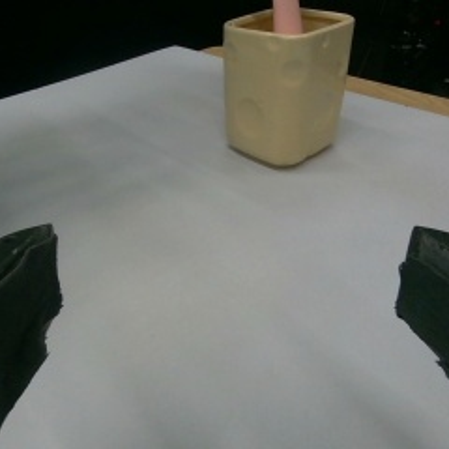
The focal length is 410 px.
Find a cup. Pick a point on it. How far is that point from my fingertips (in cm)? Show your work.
Where the fingertips would meet: at (218, 247), depth ≈ 11.2 cm
Cup: at (287, 85), depth ≈ 29.8 cm
Forward = object depth - fingertip depth = 29.8 - 11.2 = 18.6 cm
Right of the fingertips ≈ 6.5 cm
Down from the fingertips ≈ -10.9 cm
Straight-line distance = sqrt(forward^2 + right^2 + down^2) = sqrt(18.6^2 + 6.5^2 + (-10.9)^2) = 22.5 cm
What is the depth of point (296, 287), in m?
0.24
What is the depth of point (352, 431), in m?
0.18
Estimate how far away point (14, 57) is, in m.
0.75
